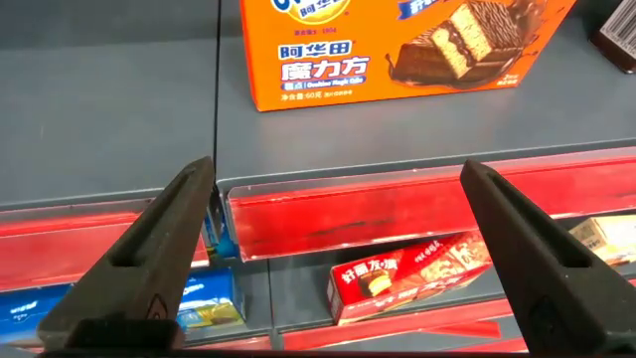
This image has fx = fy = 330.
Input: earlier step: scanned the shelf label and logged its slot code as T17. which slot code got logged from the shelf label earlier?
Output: the logged slot code was T17.
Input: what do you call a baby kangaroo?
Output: a joey
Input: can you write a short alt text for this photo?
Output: a black two-fingered gripper in front of store shelves holding boxed snacks.
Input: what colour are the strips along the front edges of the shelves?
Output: the strips along the shelf edges are red.
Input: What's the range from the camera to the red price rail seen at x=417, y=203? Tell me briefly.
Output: The red price rail seen at x=417, y=203 sits about 19.1 cm away.
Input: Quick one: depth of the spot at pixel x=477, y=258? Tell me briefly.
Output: The depth is 49.6 cm.
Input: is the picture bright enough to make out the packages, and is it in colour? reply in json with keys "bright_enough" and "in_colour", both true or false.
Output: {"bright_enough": true, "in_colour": true}
